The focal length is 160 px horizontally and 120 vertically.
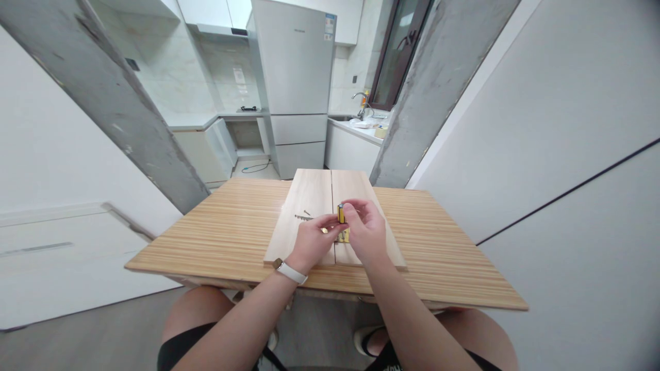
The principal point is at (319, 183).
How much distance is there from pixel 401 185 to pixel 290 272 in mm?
737

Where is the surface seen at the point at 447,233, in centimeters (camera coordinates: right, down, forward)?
(39.3, 20.4, 49.4)

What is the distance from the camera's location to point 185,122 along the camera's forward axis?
68.31 inches

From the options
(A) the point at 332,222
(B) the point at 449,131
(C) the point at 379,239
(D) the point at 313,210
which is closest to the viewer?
(C) the point at 379,239

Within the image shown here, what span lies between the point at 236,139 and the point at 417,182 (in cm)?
255.3

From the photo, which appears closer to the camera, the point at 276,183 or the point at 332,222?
the point at 332,222

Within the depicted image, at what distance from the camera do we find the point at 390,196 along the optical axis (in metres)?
0.68

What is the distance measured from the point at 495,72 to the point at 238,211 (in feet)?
3.12

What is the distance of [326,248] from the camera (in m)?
0.32

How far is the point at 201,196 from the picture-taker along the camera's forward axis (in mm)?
683

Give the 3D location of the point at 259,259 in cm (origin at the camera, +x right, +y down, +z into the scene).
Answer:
(-14.5, 24.7, 39.4)

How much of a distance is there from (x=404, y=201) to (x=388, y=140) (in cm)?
43.1

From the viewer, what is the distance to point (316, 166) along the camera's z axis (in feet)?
6.22

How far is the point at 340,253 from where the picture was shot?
0.40 metres

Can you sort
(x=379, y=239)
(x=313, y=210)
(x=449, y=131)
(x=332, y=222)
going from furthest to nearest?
(x=449, y=131) → (x=313, y=210) → (x=332, y=222) → (x=379, y=239)

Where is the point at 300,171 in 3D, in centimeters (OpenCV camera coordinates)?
(-9.2, -7.7, 77.9)

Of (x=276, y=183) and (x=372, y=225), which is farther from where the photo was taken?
(x=276, y=183)

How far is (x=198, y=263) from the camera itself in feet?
1.27

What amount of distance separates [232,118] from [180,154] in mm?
1772

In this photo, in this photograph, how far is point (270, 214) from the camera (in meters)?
0.51

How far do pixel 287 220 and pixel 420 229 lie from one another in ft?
1.36

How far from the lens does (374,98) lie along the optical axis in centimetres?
190.8

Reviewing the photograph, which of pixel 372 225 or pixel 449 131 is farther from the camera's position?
pixel 449 131
